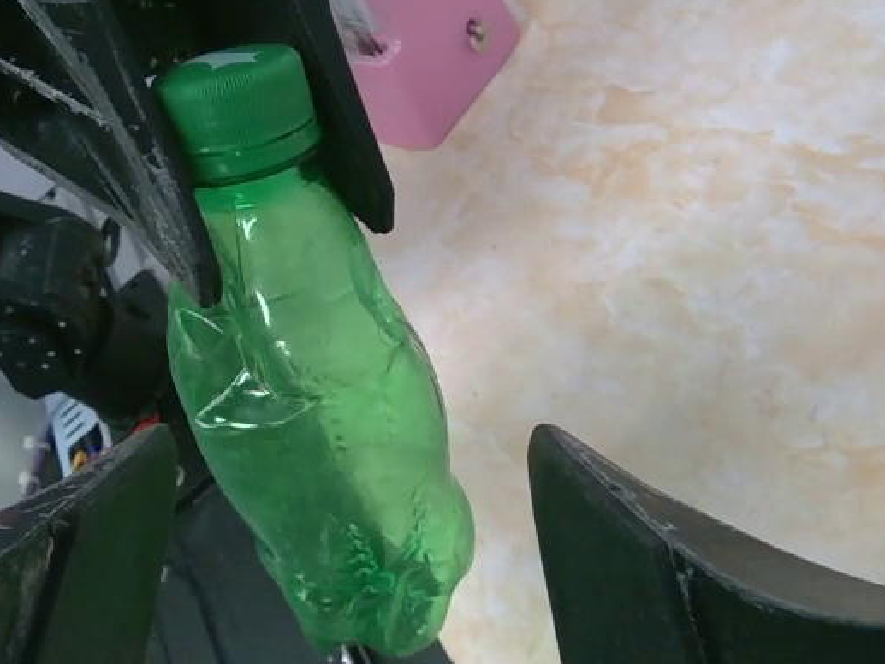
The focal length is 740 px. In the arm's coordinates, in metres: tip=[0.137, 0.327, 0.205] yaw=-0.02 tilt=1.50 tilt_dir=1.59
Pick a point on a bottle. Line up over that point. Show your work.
Bottle: at (305, 379)
Where the gripper would land: (364, 452)
Offset right in the image ≈ -0.003 m
Offset up in the image ≈ 0.008 m
Image right, in the arm's axes = (cos(yaw), sin(yaw)) = (cos(-0.02), sin(-0.02)) = (1.000, -0.020)
Image up, in the arm's axes = (-sin(yaw), cos(yaw)) = (0.020, 1.000)
Move = offset right × image right + offset up × image up = -0.003 × (1.000, -0.020) + 0.008 × (0.020, 1.000) = (-0.003, 0.008) m
New position = tip + move = (0.137, 0.327) + (-0.003, 0.008) = (0.134, 0.335) m
Length of the move = √((-0.003)² + 0.008²) = 0.009 m
Lined up already (within 0.02 m)? 0.009 < 0.02, so yes
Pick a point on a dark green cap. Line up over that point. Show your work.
Dark green cap: at (235, 94)
Where the gripper would land: (364, 452)
Offset right in the image ≈ 0.008 m, ignoring height (the point only appears left of the landing spot because of the viewpoint)
Offset up in the image ≈ 0.037 m
Image right, in the arm's axes = (cos(yaw), sin(yaw)) = (cos(-0.02), sin(-0.02)) = (1.000, -0.020)
Image up, in the arm's axes = (-sin(yaw), cos(yaw)) = (0.020, 1.000)
Move = offset right × image right + offset up × image up = 0.008 × (1.000, -0.020) + 0.037 × (0.020, 1.000) = (0.009, 0.037) m
New position = tip + move = (0.137, 0.327) + (0.009, 0.037) = (0.146, 0.364) m
Length of the move = √(0.009² + 0.037²) = 0.038 m
Lined up already (within 0.02 m)? 0.038 ≥ 0.02, so no
